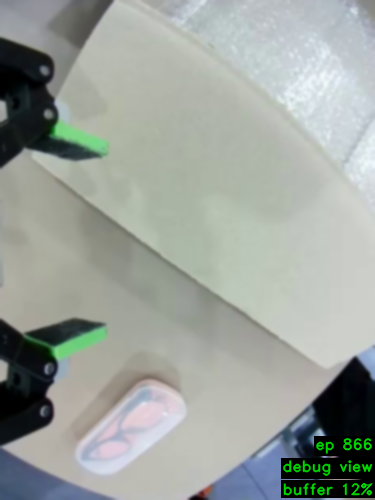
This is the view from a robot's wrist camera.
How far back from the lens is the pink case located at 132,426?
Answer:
The distance between the lens and the pink case located at 132,426 is 289 mm.
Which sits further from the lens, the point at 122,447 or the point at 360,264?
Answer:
Measured from the camera, the farther of the point at 360,264 and the point at 122,447 is the point at 122,447.
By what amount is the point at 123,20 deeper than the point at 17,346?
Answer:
How much farther the point at 123,20 is than the point at 17,346 from the camera: 48 mm.
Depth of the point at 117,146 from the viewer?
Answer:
The photo places the point at 117,146 at a depth of 174 mm.
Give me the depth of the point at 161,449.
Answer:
The distance from the camera to the point at 161,449 comes out to 302 mm.
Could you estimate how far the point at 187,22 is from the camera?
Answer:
The depth at the point at 187,22 is 201 mm.
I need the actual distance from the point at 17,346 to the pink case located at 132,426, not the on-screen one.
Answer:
Measured in 3D, the distance from the point at 17,346 to the pink case located at 132,426 is 277 mm.
